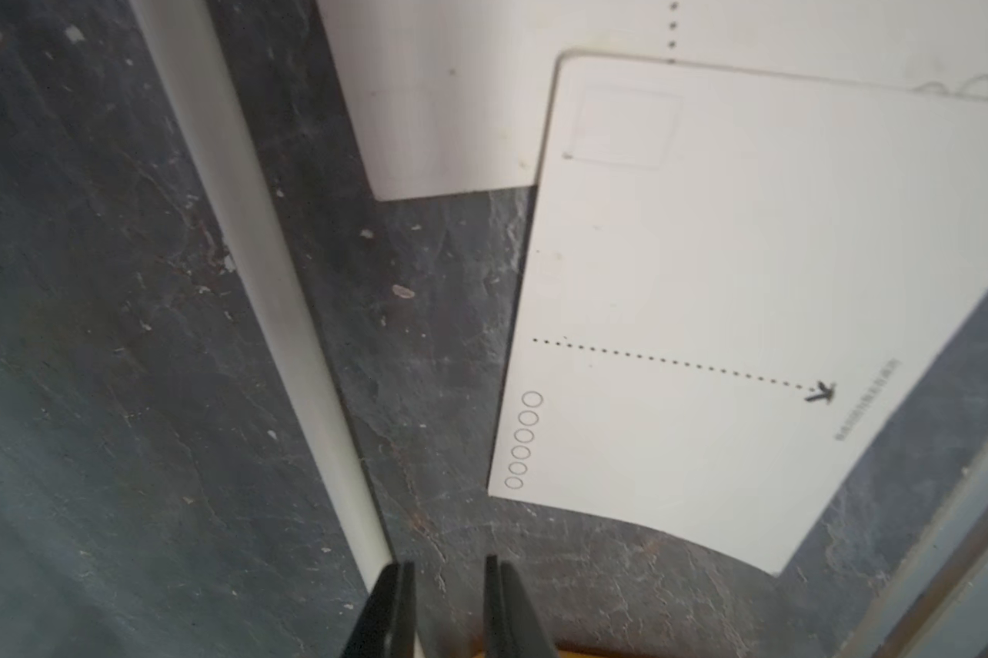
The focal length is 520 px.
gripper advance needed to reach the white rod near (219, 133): 2.9 inches
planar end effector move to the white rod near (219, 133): 2.2 inches left / 2.6 inches up
